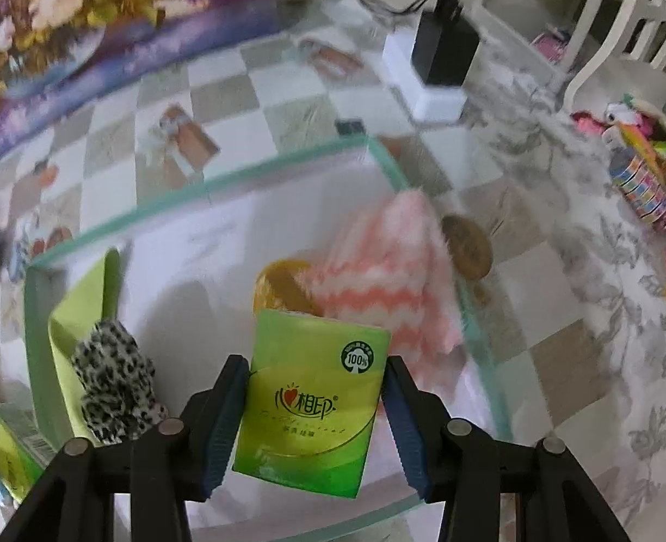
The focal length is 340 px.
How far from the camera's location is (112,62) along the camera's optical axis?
0.274 m

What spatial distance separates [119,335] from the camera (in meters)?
0.154

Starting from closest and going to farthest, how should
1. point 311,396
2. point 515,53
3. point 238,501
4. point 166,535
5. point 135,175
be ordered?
point 166,535 < point 311,396 < point 238,501 < point 135,175 < point 515,53

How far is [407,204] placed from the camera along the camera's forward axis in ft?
0.615

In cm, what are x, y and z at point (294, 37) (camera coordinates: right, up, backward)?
(-4.1, 27.8, -32.6)

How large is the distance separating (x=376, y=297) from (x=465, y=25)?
0.230 meters

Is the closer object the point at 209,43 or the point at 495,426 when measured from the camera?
the point at 495,426

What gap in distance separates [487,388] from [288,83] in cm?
30.9

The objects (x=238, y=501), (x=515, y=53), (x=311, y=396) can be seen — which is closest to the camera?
(x=311, y=396)

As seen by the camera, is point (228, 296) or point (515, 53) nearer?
point (228, 296)

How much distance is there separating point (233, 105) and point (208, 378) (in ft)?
0.781

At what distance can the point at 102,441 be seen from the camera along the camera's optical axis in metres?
0.153

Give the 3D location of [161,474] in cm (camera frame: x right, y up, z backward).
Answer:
(-3.9, -4.7, -5.9)

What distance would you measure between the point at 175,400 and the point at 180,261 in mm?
97

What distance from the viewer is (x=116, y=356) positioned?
14.8cm

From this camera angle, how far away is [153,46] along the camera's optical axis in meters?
0.284

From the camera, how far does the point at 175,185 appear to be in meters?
0.244

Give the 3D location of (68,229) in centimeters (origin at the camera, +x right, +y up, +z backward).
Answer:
(-23.6, 3.9, -23.0)

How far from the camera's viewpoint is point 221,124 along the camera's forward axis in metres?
0.267

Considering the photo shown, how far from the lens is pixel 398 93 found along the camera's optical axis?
29.1 cm

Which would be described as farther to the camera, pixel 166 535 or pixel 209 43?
pixel 209 43

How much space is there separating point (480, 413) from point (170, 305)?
219 mm

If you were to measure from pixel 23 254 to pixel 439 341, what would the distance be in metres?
0.366
